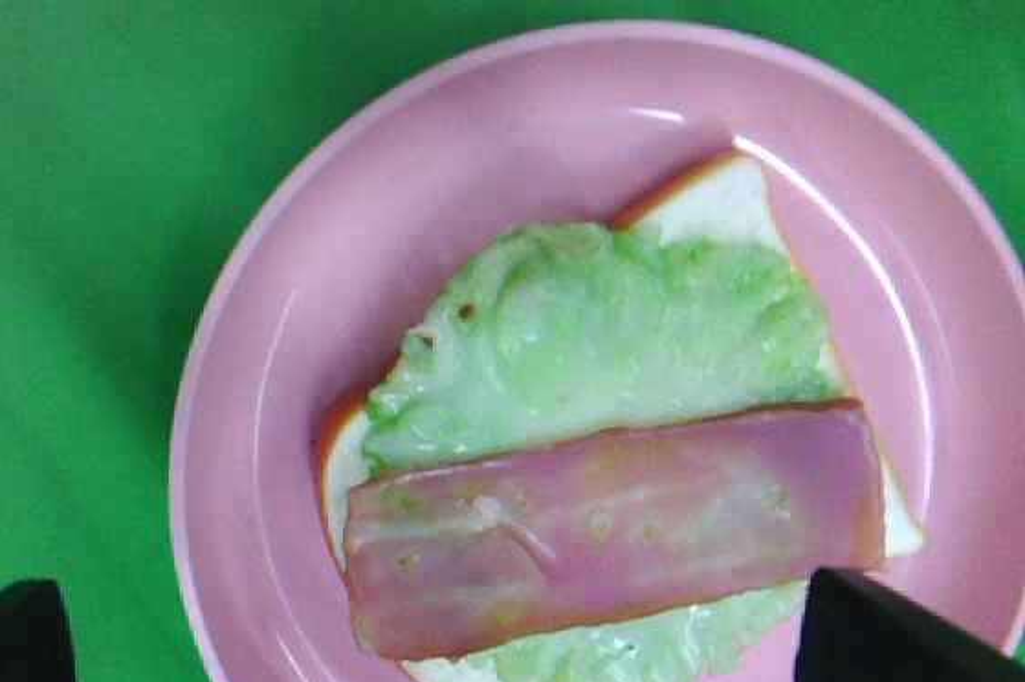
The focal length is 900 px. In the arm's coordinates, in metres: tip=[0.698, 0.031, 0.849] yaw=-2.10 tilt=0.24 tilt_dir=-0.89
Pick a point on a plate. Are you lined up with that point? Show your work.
Plate: at (558, 123)
Going straight down, the gripper lands at: (394, 487)
Gap right in the image ~ 0.039 m
Gap up in the image ~ 0.084 m
Image right, in the arm's axes = (cos(yaw), sin(yaw)) = (cos(-2.10), sin(-2.10)) = (-0.505, -0.863)
Image up, in the arm's axes = (-sin(yaw), cos(yaw)) = (0.863, -0.505)
Move = gap right * image right + gap up * image up = 0.039 * (-0.505, -0.863) + 0.084 * (0.863, -0.505) = (0.053, -0.076) m
Goal = tip + move = (0.698, 0.031) + (0.053, -0.076) = (0.751, -0.045) m
Distance to move = sqrt(0.053**2 + (-0.076)**2) = 0.093 m
Lined up (within 0.02 m)? 0.093 >= 0.02, so no
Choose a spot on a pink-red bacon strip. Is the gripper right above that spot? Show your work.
Pink-red bacon strip: at (624, 523)
Going straight down, the gripper lands at: (394, 487)
Gap right in the image ~ 0.052 m
Gap up in the image ~ -0.008 m
Image right, in the arm's axes = (cos(yaw), sin(yaw)) = (cos(-2.10), sin(-2.10)) = (-0.505, -0.863)
Image up, in the arm's axes = (-sin(yaw), cos(yaw)) = (0.863, -0.505)
Move = gap right * image right + gap up * image up = 0.052 * (-0.505, -0.863) + (-0.008) * (0.863, -0.505) = (-0.033, -0.041) m
Goal = tip + move = (0.698, 0.031) + (-0.033, -0.041) = (0.665, -0.010) m
Distance to move = sqrt((-0.033)**2 + (-0.041)**2) = 0.053 m
Lined up (within 0.02 m)? 0.053 >= 0.02, so no
